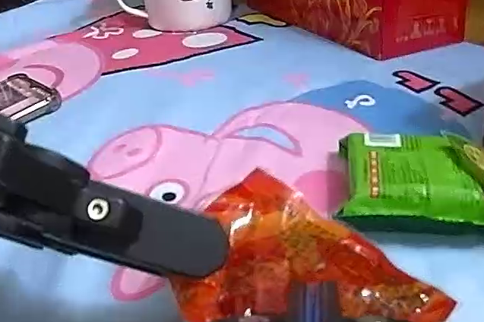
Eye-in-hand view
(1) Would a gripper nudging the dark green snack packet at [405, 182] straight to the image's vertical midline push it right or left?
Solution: Left.
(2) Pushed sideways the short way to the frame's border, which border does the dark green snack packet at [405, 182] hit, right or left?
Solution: Right.
